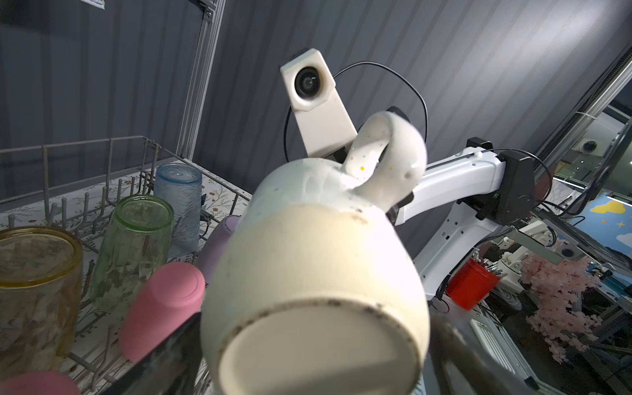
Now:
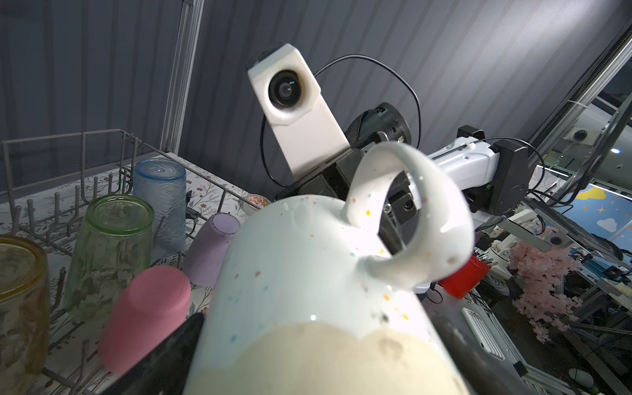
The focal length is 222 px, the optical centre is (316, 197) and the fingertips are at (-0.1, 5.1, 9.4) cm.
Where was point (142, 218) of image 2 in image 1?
[162, 217]
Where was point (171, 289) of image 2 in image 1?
[187, 283]
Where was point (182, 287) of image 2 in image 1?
[197, 281]
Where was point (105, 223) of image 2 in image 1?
[130, 220]
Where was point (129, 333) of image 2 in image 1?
[148, 323]
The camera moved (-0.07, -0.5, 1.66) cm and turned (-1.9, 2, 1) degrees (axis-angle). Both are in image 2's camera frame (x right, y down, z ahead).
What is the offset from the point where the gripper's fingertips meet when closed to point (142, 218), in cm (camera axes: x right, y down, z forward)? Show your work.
Same point in image 1: (162, 217)
Lens distortion: small
Corrected for the turn = (162, 217) rotated by (1.9, -2, -1) degrees = (151, 213)
Shift in x = 151 - 142 = 9 px, too small to triangulate
Depth by eye: about 26.2 cm
Right of the camera: about -20.6 cm
Down from the camera: about 2.3 cm
From the fingertips = (right, down, depth) - fingertips = (-20.6, 2.3, 26.2) - (-0.1, 5.1, 9.4) = (-20.5, -2.8, 16.8) cm
Between the fingers? no
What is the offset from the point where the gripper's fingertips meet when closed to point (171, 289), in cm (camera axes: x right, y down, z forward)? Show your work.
Same point in image 1: (187, 283)
Lens distortion: small
Corrected for the turn = (187, 283) rotated by (1.9, -2, -1) degrees = (180, 279)
Shift in y = 279 - 289 = -10 px
Pixels from centre = 279 - 197 = 82 px
Depth = (focal length * move down - pixels from centre * move ahead) / shift = (222 * (-0.5) - 82 * 1.66) / (-10) = (-111 - 136.12) / (-10) = -247.12 / (-10) = 24.7 cm
Right of the camera: about -16.2 cm
Down from the camera: about 9.6 cm
From the fingertips = (right, down, depth) - fingertips = (-16.2, 9.6, 24.7) - (-0.1, 5.1, 9.4) = (-16.1, 4.5, 15.3) cm
Between the fingers? no
